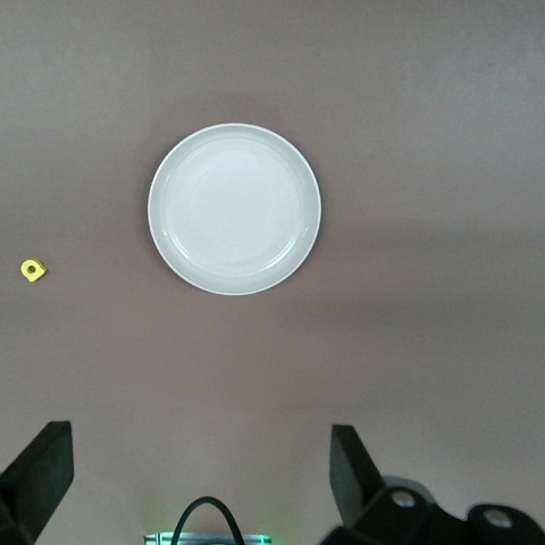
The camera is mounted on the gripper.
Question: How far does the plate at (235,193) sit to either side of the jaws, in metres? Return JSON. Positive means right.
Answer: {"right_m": 0.016}

